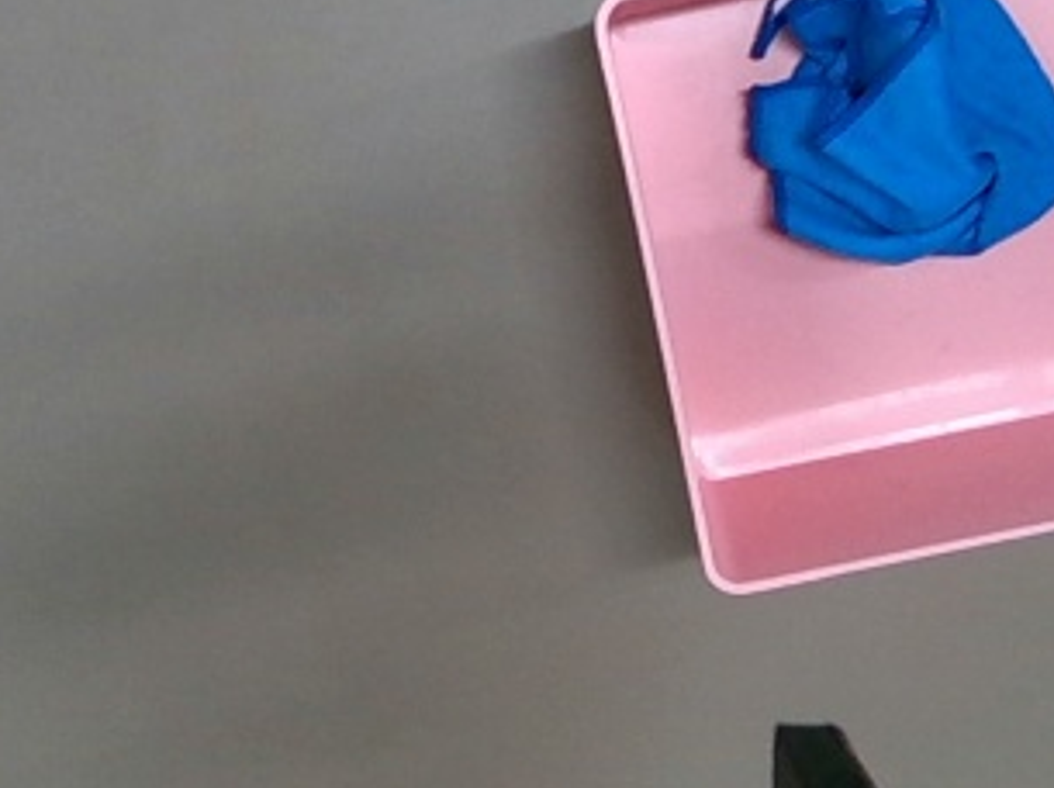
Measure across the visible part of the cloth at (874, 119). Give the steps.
Actual size ≈ 12.6 cm
Edges: (758, 160), (1036, 63)
Size in pixels = √((1036 - 758)² + (160 - 63)²) = 294 px
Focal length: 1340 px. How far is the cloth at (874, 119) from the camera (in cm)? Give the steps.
Depth = focal length × actual size / size in pixels = 1340 × 12.6 / 294 = 57.4 cm
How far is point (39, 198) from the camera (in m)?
0.616
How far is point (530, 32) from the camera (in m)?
0.595
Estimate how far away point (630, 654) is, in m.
0.647
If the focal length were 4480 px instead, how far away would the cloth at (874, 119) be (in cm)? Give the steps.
Depth = focal length × actual size / size in pixels = 4480 × 12.6 / 294 = 192.0 cm
